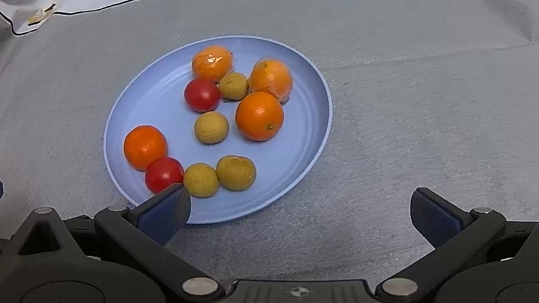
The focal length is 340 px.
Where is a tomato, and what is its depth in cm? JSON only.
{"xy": [164, 172], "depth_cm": 23.5}
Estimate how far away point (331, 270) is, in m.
0.206
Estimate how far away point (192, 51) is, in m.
0.334
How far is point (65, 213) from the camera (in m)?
0.233
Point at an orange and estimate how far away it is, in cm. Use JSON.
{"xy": [259, 113], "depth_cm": 25.9}
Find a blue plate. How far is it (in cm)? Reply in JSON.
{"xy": [151, 98], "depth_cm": 31.0}
